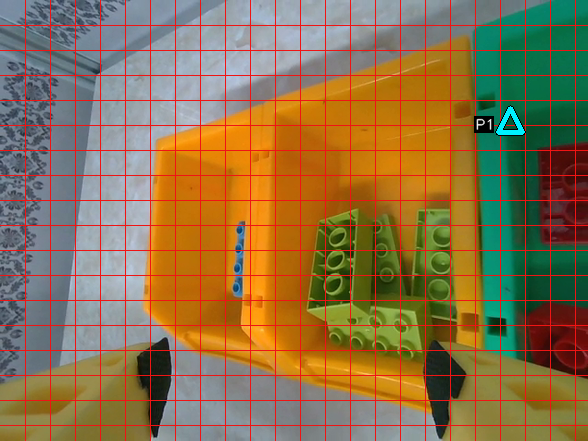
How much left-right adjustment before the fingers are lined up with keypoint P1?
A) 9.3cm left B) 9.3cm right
B
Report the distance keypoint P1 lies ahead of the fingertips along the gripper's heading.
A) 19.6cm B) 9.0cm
B
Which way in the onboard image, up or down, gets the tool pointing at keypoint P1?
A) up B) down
A
